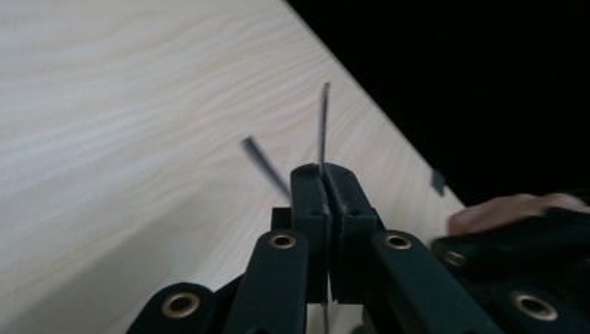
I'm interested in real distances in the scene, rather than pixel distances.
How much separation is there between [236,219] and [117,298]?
69 millimetres

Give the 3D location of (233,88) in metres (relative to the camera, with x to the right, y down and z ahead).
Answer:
(-0.046, -0.059, 0.237)

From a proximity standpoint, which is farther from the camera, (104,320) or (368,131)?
(368,131)

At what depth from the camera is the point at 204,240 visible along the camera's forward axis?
15.5 cm

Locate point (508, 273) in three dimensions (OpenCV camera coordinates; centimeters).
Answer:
(7.7, 3.8, 11.5)

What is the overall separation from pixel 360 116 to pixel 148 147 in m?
0.251

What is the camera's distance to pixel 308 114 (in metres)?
0.287

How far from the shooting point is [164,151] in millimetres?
169

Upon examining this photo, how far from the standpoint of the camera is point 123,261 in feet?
0.418

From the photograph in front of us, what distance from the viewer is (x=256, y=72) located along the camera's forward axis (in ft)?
0.890

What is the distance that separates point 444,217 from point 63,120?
1.145 feet

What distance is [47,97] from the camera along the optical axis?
143 mm

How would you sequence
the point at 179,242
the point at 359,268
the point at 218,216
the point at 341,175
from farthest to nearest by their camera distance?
the point at 218,216, the point at 179,242, the point at 341,175, the point at 359,268

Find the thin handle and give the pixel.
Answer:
(321, 125)

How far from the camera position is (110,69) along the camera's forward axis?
175 millimetres

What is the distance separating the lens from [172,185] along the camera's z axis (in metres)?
0.161

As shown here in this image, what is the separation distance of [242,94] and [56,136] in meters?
0.129

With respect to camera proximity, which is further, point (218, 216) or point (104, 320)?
point (218, 216)
